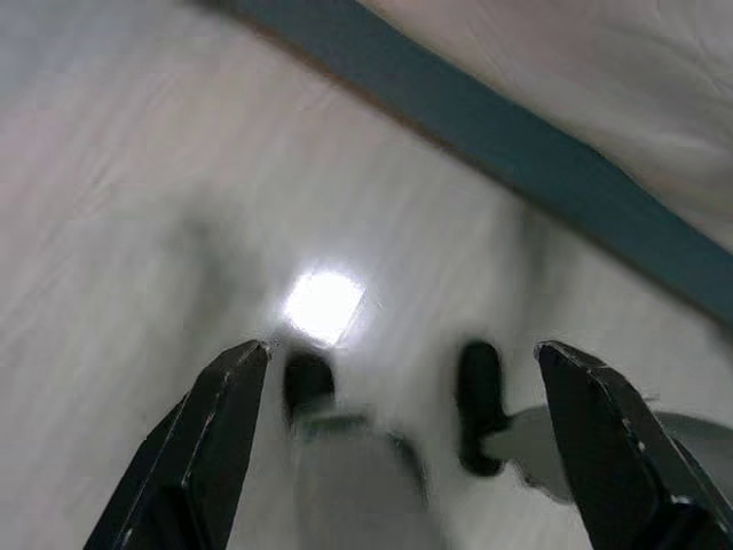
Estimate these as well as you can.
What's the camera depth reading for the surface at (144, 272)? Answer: 57.7 centimeters
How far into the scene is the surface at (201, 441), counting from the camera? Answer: 7.5 centimeters
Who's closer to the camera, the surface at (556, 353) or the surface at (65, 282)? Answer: the surface at (556, 353)
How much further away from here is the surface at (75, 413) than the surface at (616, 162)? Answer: 12.1 centimeters
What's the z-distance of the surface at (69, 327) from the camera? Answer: 55.9 centimeters
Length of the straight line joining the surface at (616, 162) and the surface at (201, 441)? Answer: 46.8 centimeters
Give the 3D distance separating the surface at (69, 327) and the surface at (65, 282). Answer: 5.4 centimeters
